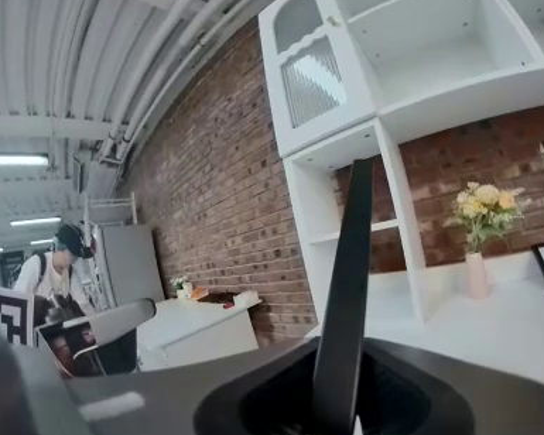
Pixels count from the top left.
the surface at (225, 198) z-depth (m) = 1.353
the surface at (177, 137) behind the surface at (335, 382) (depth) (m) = 1.760
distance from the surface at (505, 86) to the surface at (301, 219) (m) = 0.610
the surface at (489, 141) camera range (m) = 0.429
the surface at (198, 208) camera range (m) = 1.585
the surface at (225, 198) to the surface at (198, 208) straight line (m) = 0.339
